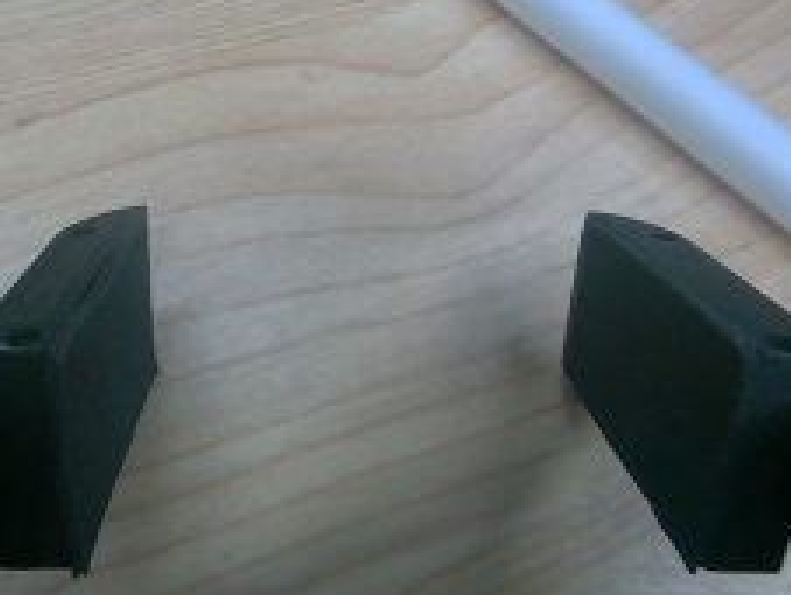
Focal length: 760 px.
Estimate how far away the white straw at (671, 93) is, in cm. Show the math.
Actual span: about 1.1 cm
Edges: (651, 120), (696, 62)
Span in pixels = sqrt((696 - 651)^2 + (120 - 62)^2) = 73 px
Distance from the camera = focal length * actual span / span in pixels = 760 * 1.1 / 73 = 11.5 cm
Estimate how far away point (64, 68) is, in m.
0.129
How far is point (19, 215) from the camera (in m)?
0.116
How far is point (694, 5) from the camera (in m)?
0.140
